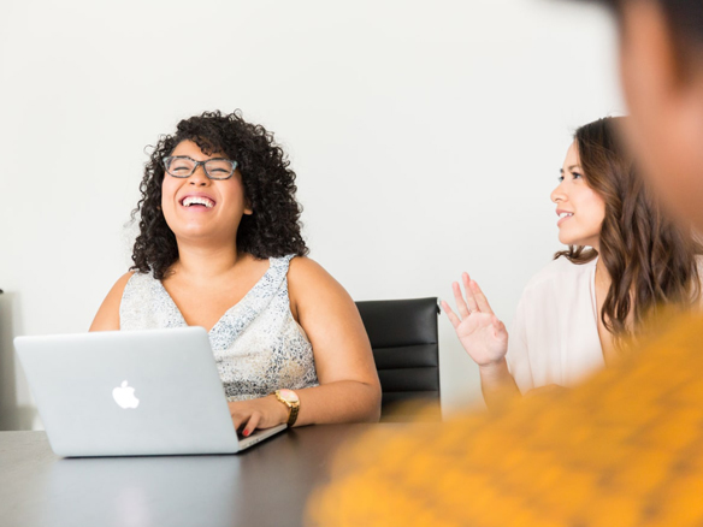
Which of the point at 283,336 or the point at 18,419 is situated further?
the point at 18,419

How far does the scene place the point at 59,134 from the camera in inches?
139

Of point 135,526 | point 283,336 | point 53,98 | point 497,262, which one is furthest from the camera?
point 53,98

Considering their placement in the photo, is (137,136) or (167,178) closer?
(167,178)

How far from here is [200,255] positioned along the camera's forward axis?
2.06 meters

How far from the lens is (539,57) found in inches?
117

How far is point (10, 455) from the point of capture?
1.39 meters

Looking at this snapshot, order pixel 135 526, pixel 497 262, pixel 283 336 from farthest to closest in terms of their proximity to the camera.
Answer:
pixel 497 262 → pixel 283 336 → pixel 135 526

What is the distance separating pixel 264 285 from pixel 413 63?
1.51m

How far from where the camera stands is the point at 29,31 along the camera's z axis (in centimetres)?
361

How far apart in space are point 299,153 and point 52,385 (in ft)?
6.75

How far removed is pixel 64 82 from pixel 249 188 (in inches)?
74.8

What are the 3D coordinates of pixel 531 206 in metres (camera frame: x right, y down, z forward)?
(0.69, -0.22, 2.94)

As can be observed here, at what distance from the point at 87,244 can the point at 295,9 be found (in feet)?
4.66

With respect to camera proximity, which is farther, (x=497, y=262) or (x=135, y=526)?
(x=497, y=262)

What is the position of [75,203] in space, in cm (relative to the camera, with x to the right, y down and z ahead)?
(-128, -28, 349)

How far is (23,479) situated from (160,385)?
25cm

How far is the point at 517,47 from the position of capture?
2.99m

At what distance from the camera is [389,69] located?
313cm

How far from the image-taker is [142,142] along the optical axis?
3423mm

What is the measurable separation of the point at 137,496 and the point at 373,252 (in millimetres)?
2173

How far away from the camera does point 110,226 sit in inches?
135

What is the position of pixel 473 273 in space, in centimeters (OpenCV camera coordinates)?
(48, 4, 301)
